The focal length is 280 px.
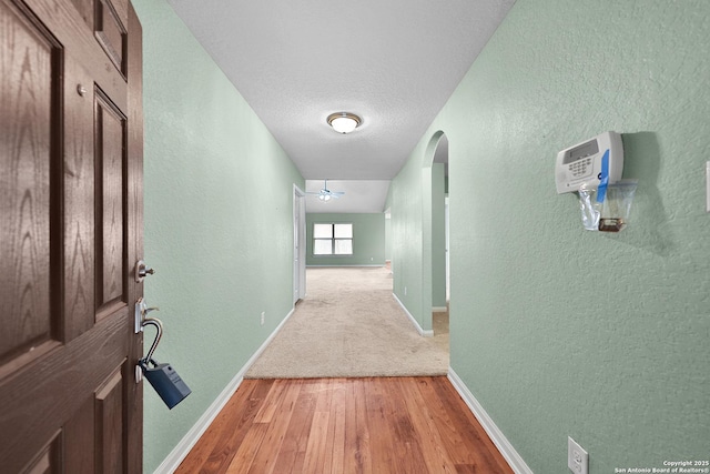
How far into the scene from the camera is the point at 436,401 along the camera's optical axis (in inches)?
79.0

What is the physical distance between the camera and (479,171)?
1.83 metres

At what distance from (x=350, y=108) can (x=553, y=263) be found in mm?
2022

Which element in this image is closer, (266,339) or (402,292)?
(266,339)

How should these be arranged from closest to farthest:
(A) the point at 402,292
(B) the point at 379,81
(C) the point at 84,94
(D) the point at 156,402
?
(C) the point at 84,94 → (D) the point at 156,402 → (B) the point at 379,81 → (A) the point at 402,292

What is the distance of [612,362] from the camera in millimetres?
919

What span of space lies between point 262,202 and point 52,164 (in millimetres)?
2369

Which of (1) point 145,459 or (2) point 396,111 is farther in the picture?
(2) point 396,111

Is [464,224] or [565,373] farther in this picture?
[464,224]

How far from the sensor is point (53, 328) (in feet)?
1.76

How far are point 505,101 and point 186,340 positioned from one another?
216 cm

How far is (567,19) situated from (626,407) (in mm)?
1380

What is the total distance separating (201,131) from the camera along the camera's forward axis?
1.69 meters

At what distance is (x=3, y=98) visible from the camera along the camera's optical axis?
0.43m

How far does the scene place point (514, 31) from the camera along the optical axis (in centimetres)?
141

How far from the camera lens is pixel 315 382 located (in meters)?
2.28

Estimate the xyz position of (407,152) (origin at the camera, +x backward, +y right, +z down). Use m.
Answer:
(-3.85, 0.72, -1.15)

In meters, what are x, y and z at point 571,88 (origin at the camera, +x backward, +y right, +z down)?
(-1.07, 0.82, -0.56)

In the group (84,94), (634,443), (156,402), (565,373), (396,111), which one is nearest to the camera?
(84,94)

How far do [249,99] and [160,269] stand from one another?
63.7 inches

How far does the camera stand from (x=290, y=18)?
1481 mm

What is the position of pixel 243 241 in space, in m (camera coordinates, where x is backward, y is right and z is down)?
(-2.35, -0.93, 0.04)

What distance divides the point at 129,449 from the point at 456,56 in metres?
2.40
